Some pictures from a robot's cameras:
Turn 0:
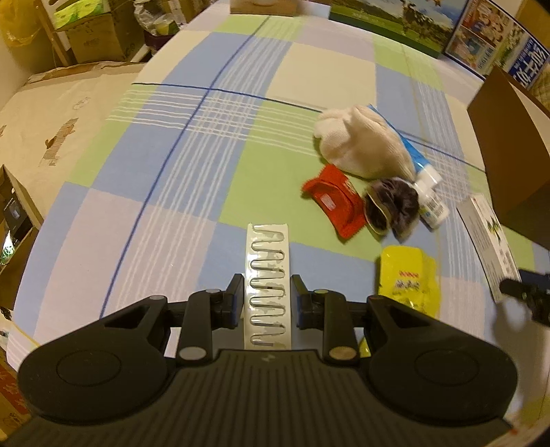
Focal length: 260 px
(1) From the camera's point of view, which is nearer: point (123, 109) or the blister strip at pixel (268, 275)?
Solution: Comparing point (123, 109) and the blister strip at pixel (268, 275), the smaller distance from the camera belongs to the blister strip at pixel (268, 275).
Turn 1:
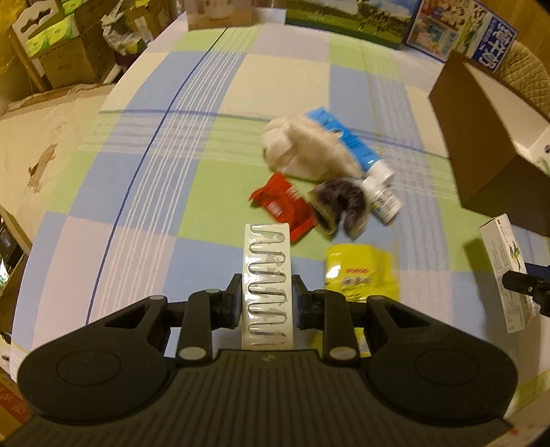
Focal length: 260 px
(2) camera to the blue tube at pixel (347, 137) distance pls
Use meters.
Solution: The blue tube at pixel (347, 137) is at a depth of 0.294 m.
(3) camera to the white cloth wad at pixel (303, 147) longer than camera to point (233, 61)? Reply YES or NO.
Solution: NO
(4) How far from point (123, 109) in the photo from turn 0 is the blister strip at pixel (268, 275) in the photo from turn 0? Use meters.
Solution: Point (123, 109) in the photo from turn 0 lies at a distance from the blister strip at pixel (268, 275) in the photo from turn 0 of about 0.288 m.
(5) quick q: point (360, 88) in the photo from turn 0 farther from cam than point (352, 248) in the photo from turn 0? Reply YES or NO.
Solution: YES
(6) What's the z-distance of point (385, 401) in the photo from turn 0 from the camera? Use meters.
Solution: The scene depth at point (385, 401) in the photo from turn 0 is 0.041 m.
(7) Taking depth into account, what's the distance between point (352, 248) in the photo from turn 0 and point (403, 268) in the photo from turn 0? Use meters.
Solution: The distance separating point (352, 248) in the photo from turn 0 and point (403, 268) in the photo from turn 0 is roughly 0.048 m.
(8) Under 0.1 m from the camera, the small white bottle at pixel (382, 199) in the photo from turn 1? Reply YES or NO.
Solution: NO
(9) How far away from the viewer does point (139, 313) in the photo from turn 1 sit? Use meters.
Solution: Measured from the camera, point (139, 313) in the photo from turn 1 is 0.085 m away.
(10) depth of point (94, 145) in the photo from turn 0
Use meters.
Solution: Point (94, 145) in the photo from turn 0 is at a depth of 0.246 m.
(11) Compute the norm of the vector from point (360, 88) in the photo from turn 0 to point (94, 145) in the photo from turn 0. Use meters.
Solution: Between point (360, 88) in the photo from turn 0 and point (94, 145) in the photo from turn 0, the distance is 0.361 m.
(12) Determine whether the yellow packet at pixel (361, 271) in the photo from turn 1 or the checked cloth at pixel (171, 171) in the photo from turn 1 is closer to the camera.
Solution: Of the two, the yellow packet at pixel (361, 271) in the photo from turn 1 and the checked cloth at pixel (171, 171) in the photo from turn 1, the one nearest the camera is the yellow packet.
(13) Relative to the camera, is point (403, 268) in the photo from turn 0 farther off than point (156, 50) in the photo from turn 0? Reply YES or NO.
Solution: NO
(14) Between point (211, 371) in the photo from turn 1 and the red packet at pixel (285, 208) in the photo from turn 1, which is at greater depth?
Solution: Checking point (211, 371) in the photo from turn 1 against the red packet at pixel (285, 208) in the photo from turn 1, the farther from the camera turns out to be the red packet at pixel (285, 208) in the photo from turn 1.
